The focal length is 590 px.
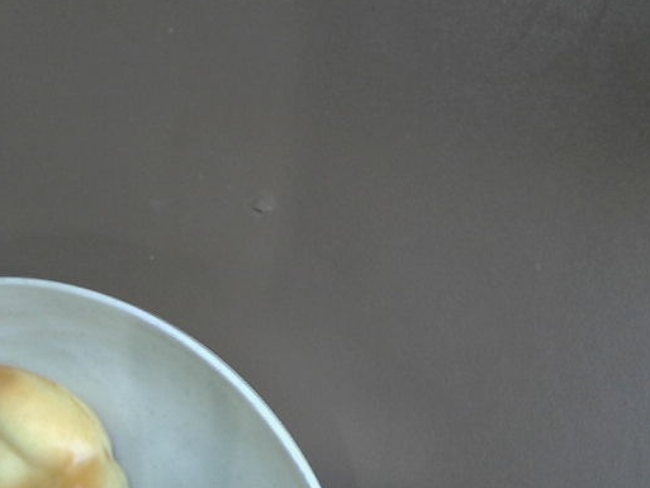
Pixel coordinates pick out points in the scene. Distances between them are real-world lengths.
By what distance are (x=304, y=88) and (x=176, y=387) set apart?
10.0 centimetres

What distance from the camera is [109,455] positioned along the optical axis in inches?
6.87

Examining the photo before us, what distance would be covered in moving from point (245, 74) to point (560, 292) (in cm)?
11.6

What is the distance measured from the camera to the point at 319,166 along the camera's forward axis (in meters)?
0.18

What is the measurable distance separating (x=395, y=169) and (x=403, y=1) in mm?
51

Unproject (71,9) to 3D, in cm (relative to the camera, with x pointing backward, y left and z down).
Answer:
(-19.6, 8.5, -7.9)

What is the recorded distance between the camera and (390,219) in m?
0.18

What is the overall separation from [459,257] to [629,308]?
4.9 cm

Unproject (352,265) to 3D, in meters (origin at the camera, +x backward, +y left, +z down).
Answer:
(-0.180, -0.009, 0.007)

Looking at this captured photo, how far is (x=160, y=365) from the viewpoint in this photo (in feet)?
0.58

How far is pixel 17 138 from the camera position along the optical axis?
0.20 meters

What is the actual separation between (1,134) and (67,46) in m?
0.04

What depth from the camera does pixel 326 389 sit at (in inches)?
7.13

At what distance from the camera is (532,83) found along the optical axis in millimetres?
172

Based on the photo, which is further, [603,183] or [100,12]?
[100,12]

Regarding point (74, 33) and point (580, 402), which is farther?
point (74, 33)

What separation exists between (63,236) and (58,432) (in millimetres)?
66

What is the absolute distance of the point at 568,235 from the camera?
170mm

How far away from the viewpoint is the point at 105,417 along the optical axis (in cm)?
18.2

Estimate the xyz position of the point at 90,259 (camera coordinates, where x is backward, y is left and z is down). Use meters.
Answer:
(-0.194, 0.078, 0.005)
